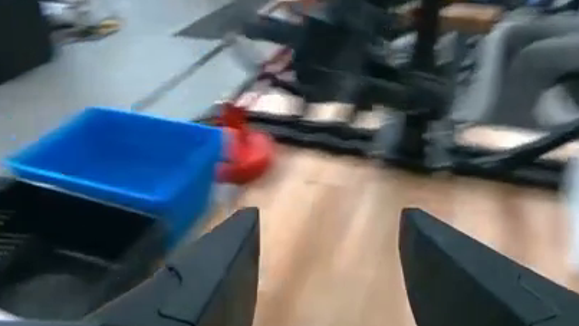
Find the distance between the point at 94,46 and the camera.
3.614 meters
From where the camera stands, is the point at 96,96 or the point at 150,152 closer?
the point at 150,152
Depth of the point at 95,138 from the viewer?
0.452 meters
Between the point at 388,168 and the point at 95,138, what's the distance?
0.468 meters
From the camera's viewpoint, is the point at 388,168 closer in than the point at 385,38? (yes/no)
no
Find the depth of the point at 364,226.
0.642 meters
